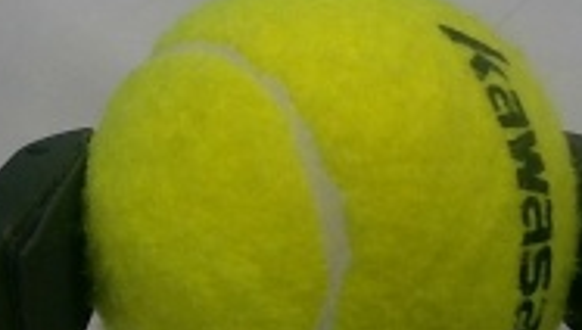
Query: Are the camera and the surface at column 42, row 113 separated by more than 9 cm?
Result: yes
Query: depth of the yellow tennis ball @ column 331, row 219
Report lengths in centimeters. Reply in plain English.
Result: The yellow tennis ball @ column 331, row 219 sits 5.6 cm from the camera.
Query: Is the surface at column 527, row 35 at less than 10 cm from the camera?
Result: no
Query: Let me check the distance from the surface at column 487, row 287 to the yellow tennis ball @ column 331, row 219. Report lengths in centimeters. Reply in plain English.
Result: The straight-line distance between the surface at column 487, row 287 and the yellow tennis ball @ column 331, row 219 is 1.6 cm.
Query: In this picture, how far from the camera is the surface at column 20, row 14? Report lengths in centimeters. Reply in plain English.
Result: The camera sees the surface at column 20, row 14 at a depth of 21.2 cm.
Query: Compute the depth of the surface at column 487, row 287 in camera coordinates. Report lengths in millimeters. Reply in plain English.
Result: Relative to the camera, the surface at column 487, row 287 sits at a depth of 60 mm.
